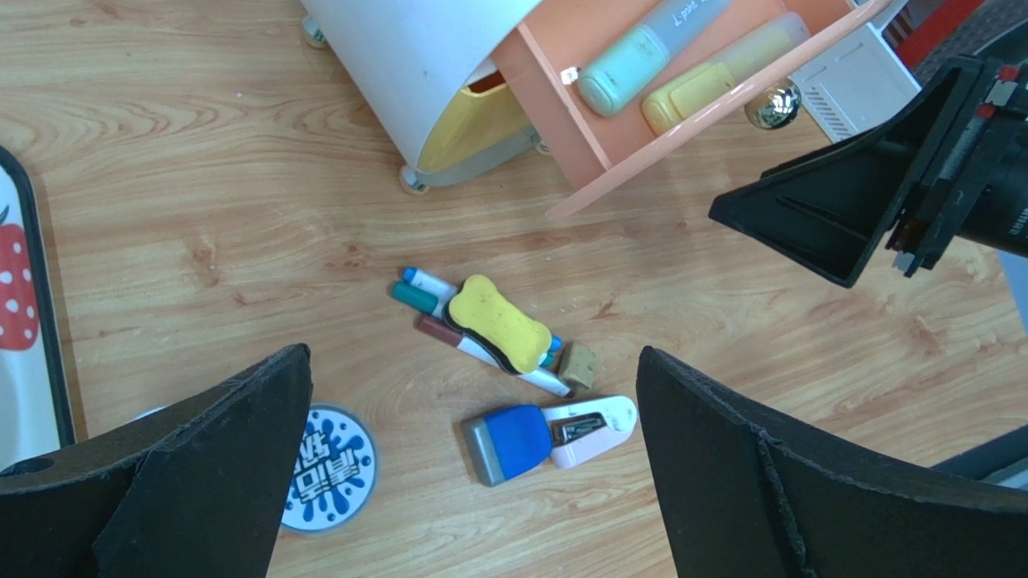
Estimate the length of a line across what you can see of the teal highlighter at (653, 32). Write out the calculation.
Actual size ~ 2.2 cm
Edge pixels: (642, 19), (674, 56)
Size in pixels = sqrt((674 - 642)**2 + (56 - 19)**2) = 49 px
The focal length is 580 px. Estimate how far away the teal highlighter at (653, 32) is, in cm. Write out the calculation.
Depth = focal length * actual size / size in pixels = 580 * 2.2 / 49 = 26.0 cm
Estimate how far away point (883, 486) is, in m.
0.07
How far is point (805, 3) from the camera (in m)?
0.30
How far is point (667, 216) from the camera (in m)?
0.48
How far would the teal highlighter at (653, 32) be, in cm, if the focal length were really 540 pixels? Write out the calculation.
Depth = focal length * actual size / size in pixels = 540 * 2.2 / 49 = 24.2 cm
